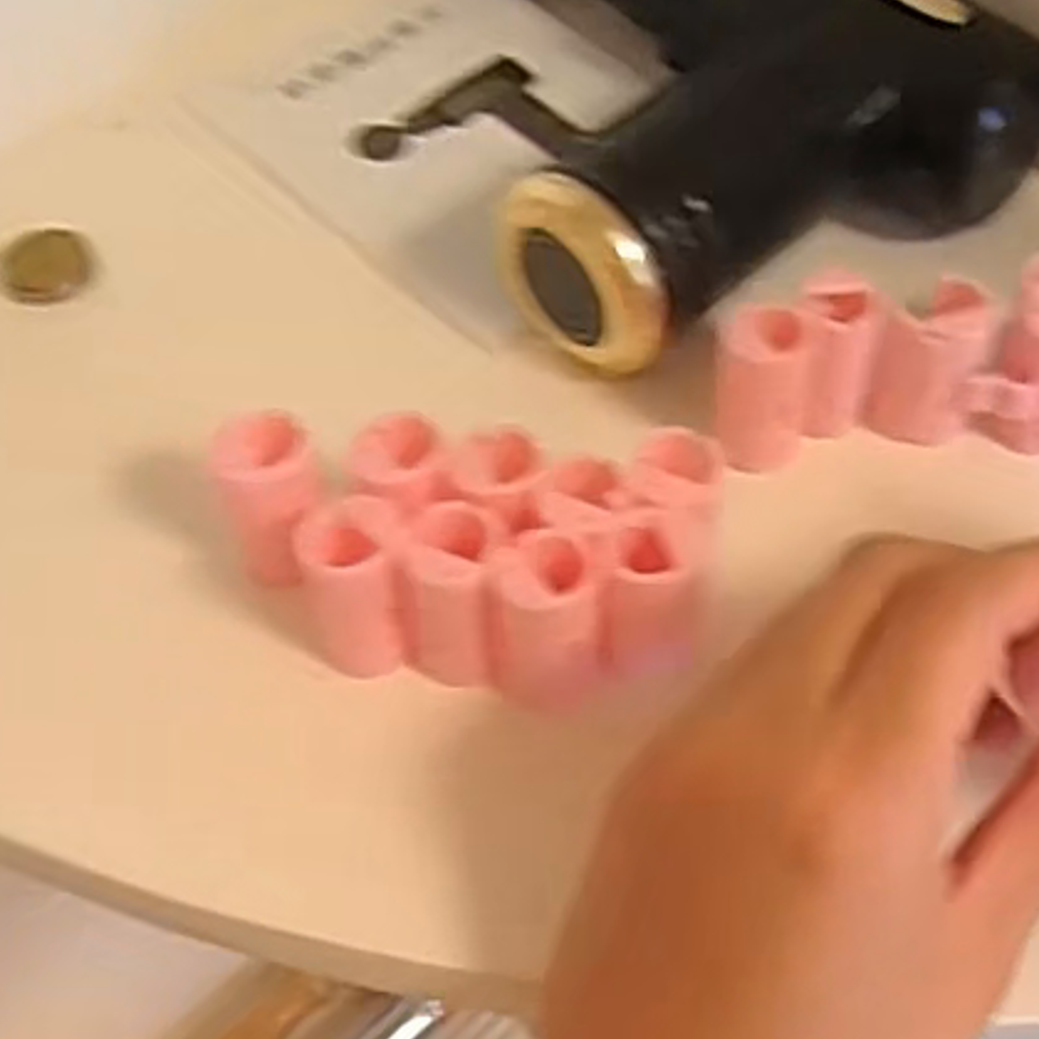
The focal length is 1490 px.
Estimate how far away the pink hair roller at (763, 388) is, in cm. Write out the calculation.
Edges: (770, 304), (754, 472)
Physical span ≈ 3.6 cm
Apparent span = √((770 - 754)² + (472 - 304)²) = 169 px
Distance = focal length × physical span / apparent span = 1490 × 3.6 / 169 = 31.7 cm
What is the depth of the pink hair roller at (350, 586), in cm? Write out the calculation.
Edges: (346, 496), (354, 677)
Physical span ≈ 3.4 cm
Apparent span = √((354 - 346)² + (677 - 496)²) = 181 px
Distance = focal length × physical span / apparent span = 1490 × 3.4 / 181 = 28.0 cm
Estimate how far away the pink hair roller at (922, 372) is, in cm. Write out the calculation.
Edges: (952, 278), (908, 443)
Physical span ≈ 3.7 cm
Apparent span = √((952 - 908)² + (443 - 278)²) = 171 px
Distance = focal length × physical span / apparent span = 1490 × 3.7 / 171 = 32.2 cm
